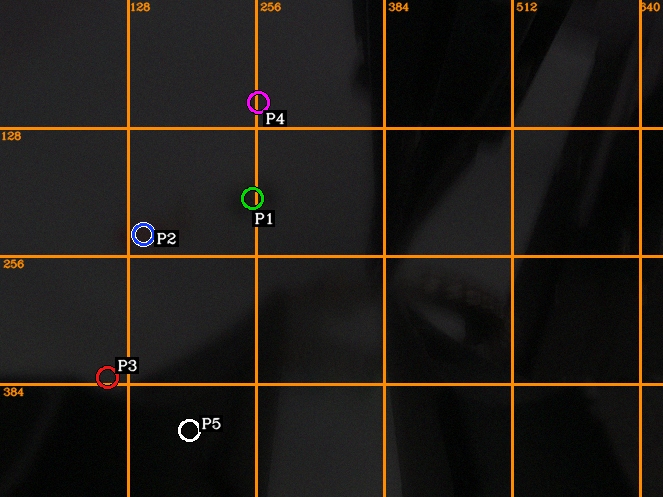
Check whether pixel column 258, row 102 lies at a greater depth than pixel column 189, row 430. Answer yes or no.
yes
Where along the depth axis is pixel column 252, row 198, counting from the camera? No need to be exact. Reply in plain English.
I'd say 497 mm.
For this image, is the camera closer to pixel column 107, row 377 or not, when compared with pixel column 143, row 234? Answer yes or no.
yes
